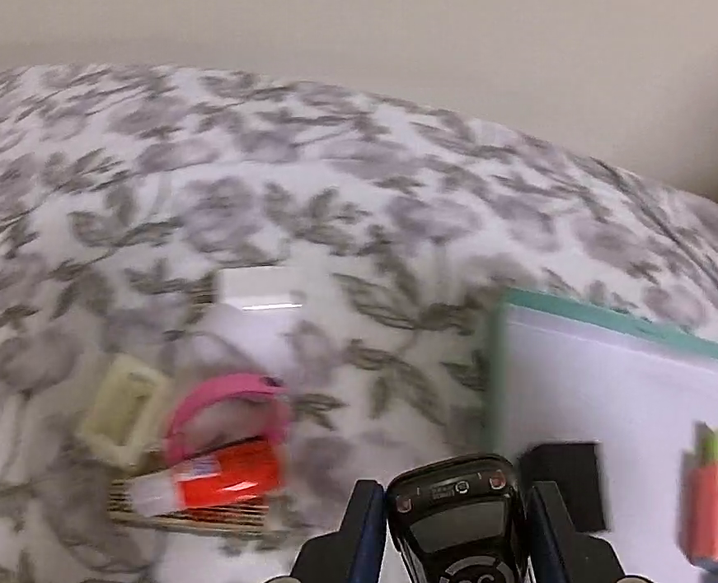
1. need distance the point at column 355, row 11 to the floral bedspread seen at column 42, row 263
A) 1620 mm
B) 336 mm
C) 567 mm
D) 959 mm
B
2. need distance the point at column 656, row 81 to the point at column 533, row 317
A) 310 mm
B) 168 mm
A
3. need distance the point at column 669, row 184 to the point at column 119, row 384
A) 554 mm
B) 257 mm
A
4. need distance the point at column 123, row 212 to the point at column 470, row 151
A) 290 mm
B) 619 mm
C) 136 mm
A
